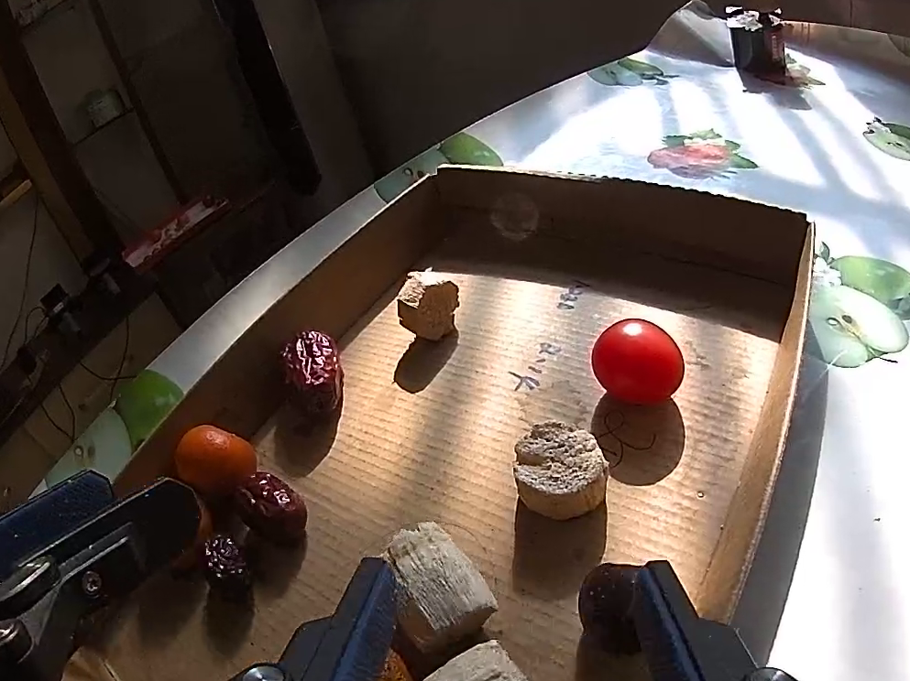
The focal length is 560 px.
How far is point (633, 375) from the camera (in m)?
0.18
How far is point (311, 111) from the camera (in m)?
1.52
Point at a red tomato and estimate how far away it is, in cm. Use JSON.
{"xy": [635, 357], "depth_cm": 18.3}
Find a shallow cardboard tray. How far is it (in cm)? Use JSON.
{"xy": [548, 257], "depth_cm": 26.8}
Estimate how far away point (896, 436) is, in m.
0.17
